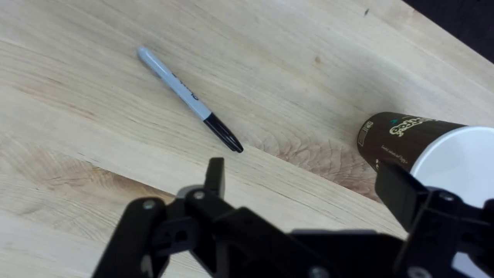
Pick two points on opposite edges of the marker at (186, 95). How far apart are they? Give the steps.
Real span ~ 13.8 cm
Edge pixels: (138, 48), (242, 151)
Span in pixels = sqrt((242 - 138)**2 + (151 - 48)**2) = 146 px
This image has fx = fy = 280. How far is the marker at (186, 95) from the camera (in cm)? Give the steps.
Distance = focal length * real span / span in pixels = 280 * 13.8 / 146 = 26.5 cm
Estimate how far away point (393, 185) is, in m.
0.143
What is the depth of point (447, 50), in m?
0.297
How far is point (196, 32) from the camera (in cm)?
26.2
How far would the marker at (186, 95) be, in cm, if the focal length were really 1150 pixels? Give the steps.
Distance = focal length * real span / span in pixels = 1150 * 13.8 / 146 = 108.7 cm
